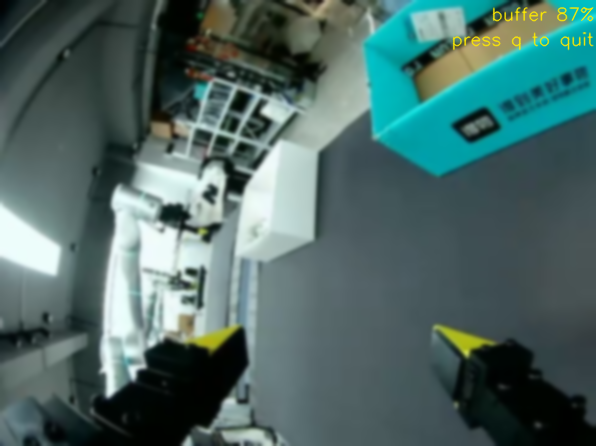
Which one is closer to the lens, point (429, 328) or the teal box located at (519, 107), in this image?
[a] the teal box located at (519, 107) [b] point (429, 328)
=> a
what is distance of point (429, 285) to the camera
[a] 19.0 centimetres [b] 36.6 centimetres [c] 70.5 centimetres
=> b
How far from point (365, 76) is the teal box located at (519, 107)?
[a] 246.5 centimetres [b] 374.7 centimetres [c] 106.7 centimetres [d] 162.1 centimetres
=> a
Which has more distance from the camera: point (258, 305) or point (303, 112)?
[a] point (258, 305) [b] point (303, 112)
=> b
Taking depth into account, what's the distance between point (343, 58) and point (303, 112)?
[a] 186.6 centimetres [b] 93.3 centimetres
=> b
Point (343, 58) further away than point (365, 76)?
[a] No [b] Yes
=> b
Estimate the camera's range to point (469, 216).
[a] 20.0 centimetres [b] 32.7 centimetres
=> b
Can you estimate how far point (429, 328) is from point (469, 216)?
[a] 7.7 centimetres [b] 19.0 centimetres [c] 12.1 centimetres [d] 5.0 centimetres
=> b
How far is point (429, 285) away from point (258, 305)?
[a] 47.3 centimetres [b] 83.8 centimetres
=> b
